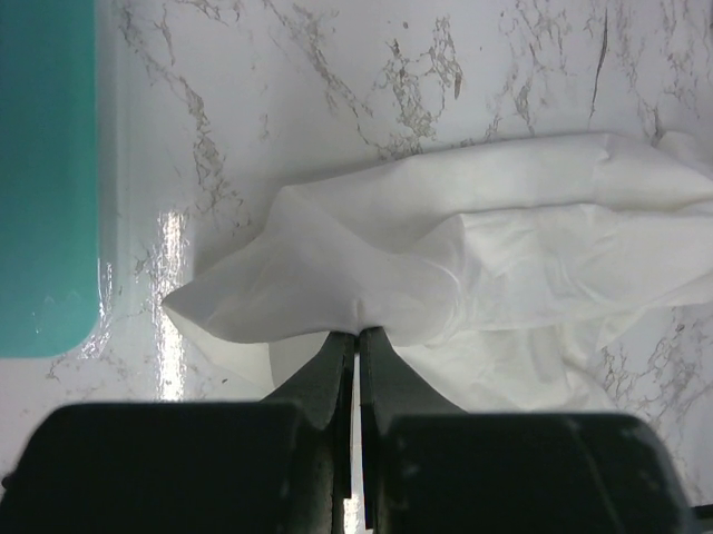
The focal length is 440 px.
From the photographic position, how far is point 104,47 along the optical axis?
0.281m

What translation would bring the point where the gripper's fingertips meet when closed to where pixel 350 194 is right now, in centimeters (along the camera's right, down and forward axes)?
(-0.7, -7.3, 16.7)

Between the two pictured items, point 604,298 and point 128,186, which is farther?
point 604,298

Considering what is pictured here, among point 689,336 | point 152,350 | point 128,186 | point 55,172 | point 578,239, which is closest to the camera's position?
point 55,172

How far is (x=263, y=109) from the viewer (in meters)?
0.314

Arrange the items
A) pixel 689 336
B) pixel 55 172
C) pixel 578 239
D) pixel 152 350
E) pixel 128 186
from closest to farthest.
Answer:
pixel 55 172
pixel 128 186
pixel 152 350
pixel 578 239
pixel 689 336

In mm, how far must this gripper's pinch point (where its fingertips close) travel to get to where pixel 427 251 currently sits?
183

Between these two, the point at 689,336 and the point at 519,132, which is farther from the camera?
the point at 689,336

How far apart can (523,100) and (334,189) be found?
0.186 m

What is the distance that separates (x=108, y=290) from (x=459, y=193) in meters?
0.267

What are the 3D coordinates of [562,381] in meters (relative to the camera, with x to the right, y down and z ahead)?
(0.181, 0.102, 0.394)

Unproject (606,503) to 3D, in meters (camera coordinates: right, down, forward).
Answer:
(0.016, 0.016, 0.029)

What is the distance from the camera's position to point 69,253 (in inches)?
10.80

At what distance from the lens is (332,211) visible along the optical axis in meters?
0.314

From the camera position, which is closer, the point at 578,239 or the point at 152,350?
the point at 152,350

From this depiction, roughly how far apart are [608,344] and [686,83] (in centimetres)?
26.3

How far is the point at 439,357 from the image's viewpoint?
36.1 cm

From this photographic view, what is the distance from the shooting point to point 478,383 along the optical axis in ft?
1.231

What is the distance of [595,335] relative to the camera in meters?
0.409

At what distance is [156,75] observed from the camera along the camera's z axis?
292 mm

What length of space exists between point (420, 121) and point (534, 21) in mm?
131

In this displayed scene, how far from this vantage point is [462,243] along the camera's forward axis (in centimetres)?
33.2

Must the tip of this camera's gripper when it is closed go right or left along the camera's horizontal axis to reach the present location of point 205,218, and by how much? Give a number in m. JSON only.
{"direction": "left", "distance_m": 0.113}

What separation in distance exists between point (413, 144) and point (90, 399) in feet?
1.023

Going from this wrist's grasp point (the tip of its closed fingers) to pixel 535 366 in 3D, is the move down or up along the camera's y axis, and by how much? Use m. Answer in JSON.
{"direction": "down", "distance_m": 0.068}

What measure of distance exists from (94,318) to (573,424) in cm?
31.6

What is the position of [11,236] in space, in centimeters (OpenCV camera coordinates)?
(-21.5, -2.0, 26.4)
